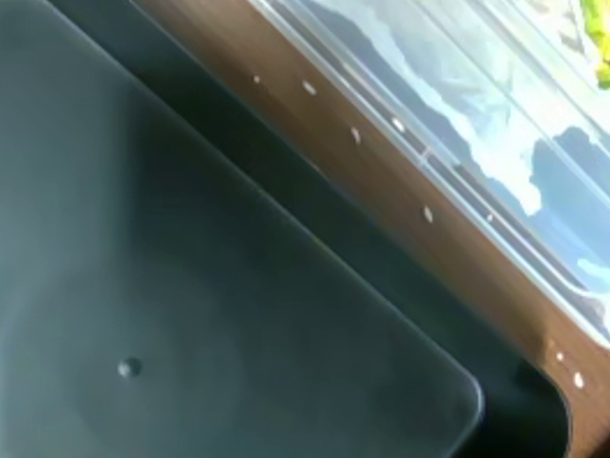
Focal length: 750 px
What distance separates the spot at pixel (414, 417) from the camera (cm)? The camera is 30.9cm from the spot at pixel (414, 417).
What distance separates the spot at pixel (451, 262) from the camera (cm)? The camera is 31.3cm from the spot at pixel (451, 262).
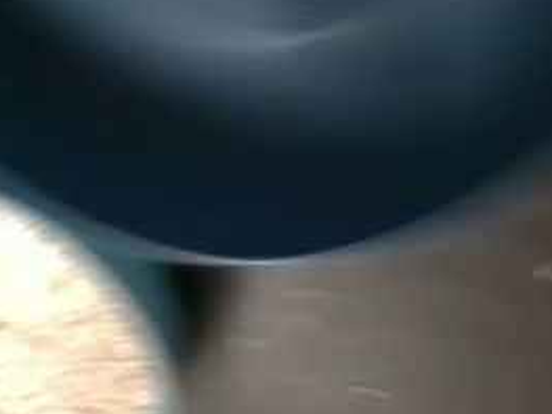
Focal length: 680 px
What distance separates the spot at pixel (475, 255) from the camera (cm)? The camera is 19.4cm from the spot at pixel (475, 255).
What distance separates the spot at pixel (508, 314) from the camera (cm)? The camera is 19.8cm from the spot at pixel (508, 314).
